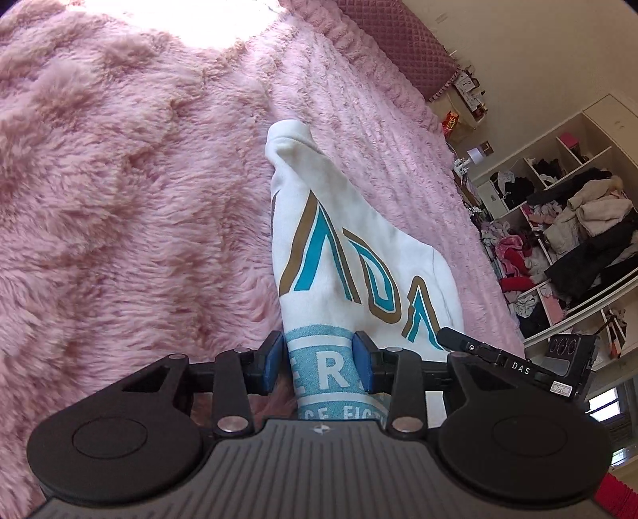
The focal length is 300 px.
How far is the white sweatshirt near 359,255 from where the picture was taken, in centimetres? Answer in JSON. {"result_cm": 23.4}
camera to the pink furry blanket near 119,200 distance pls
Answer in centimetres. Answer in JSON. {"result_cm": 12.3}
Tell me how far into the scene the surface at 465,199 sits, measured from the camera. Answer in centimetres. Answer in JSON. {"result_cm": 152.1}
please estimate depth for the surface at 376,78
Answer in centimetres. Answer in JSON. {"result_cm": 125.2}
depth from camera for the surface at 193,174
Answer in centimetres. Answer in JSON. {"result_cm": 16.8}
how far away is the surface at 465,323 from the camera in this shot
Answer in centimetres. Answer in JSON. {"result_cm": 43.1}
